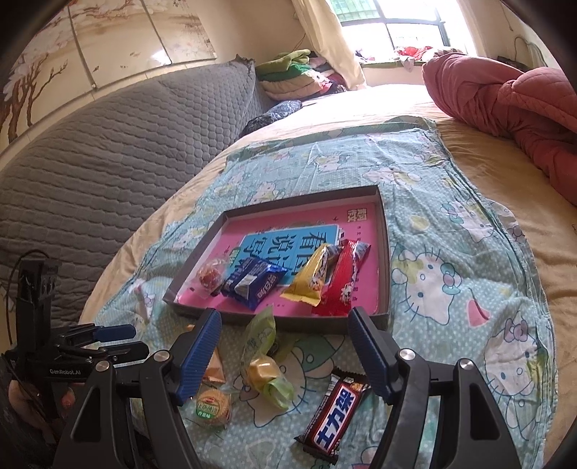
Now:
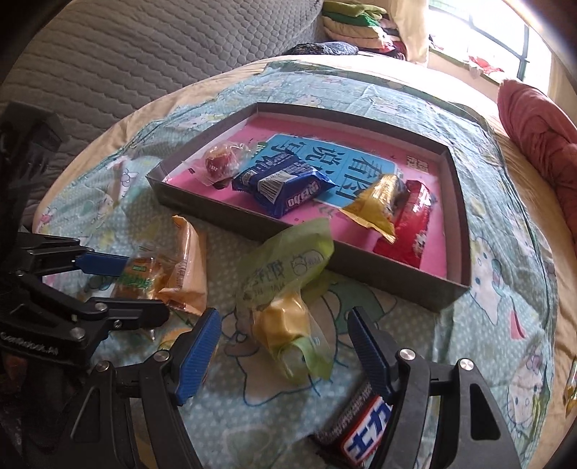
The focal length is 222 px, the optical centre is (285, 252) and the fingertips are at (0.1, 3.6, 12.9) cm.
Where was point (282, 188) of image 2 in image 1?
[249, 288]
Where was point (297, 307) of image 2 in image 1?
[267, 362]
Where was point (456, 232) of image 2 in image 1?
[382, 269]
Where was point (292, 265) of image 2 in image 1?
[259, 338]
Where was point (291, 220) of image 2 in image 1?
[262, 307]
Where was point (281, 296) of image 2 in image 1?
[256, 357]
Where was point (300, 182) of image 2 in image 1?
[260, 279]
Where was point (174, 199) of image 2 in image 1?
[186, 311]
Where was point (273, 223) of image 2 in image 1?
[247, 316]
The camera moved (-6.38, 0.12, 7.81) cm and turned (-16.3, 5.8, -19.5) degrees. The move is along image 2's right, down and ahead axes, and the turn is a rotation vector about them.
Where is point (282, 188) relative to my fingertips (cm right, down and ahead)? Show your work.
Same point in image 1: (249, 288)
Lens distortion: small
With the camera's turn undone = (249, 288) rotated by (16.3, -5.8, 19.5) degrees = (226, 207)
Shift in x = 226 - 282 = -56 px
Pixels from centre = 226 - 285 = -59 px
Depth = (focal length * move right - pixels from centre * move ahead) / shift = (222 * (-6.38) - (-59) * 7.81) / (-56) = (-1416.36 - (-460.79)) / (-56) = -955.57 / (-56) = 17.1 cm
Right of the camera ≈ -0.2 cm
Down from the camera ≈ -5.1 cm
From the fingertips = (right, down, depth) - fingertips = (-0.2, -5.1, 17.1) - (0.1, 3.6, 12.9) = (-0.3, -8.7, 4.2) cm
Would the fingertips close on that exact spot? no
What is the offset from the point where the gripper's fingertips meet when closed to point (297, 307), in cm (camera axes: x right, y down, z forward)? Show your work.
Same point in image 1: (267, 362)
Lens distortion: too large to triangulate
Estimated depth ≈ 11.1 cm
Right of the camera = (x - centre x) * depth / focal length = (297 - 285) * 11.1 / 222 = 0.6 cm
Down from the camera = (y - centre y) * depth / focal length = (307 - 252) * 11.1 / 222 = 2.8 cm
From the fingertips = (right, down, depth) - fingertips = (0.6, 2.8, 11.1) - (0.1, 3.6, 12.9) = (0.5, -0.8, -1.8) cm
Would the fingertips close on that exact spot? maybe
